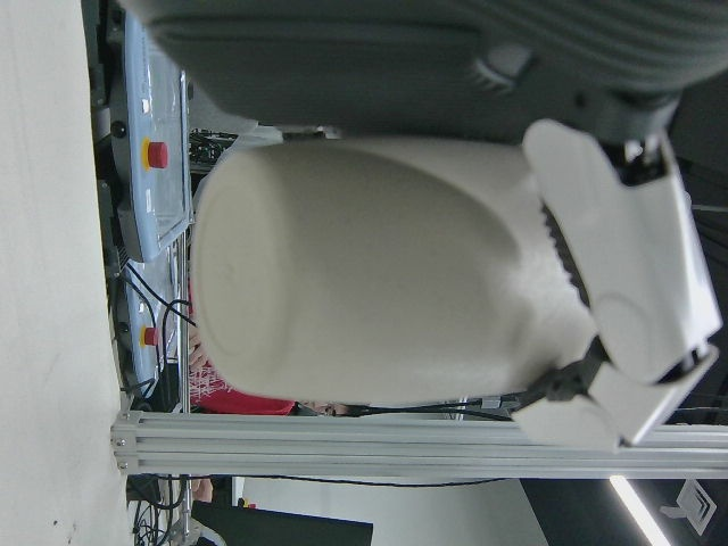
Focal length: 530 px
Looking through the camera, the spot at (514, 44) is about 7 centimeters away.
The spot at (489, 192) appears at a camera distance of 10 centimeters.
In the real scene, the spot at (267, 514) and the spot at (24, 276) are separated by 65 centimeters, point to point.
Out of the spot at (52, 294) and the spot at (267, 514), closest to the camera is the spot at (52, 294).
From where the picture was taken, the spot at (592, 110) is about 8 centimeters away.
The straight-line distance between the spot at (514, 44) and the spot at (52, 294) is 43 centimeters.
